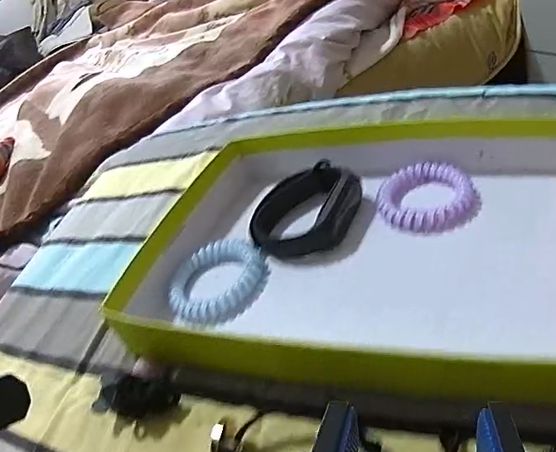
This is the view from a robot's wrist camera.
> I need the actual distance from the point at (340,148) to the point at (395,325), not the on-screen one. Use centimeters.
about 13.0 centimeters
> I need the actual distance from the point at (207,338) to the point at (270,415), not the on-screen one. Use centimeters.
about 4.0 centimeters
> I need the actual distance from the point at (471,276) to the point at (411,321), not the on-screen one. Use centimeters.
about 3.5 centimeters
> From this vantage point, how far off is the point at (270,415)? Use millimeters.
about 195 millimeters
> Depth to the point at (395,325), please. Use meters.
about 0.205 meters
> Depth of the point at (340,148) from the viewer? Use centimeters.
about 30.0 centimeters
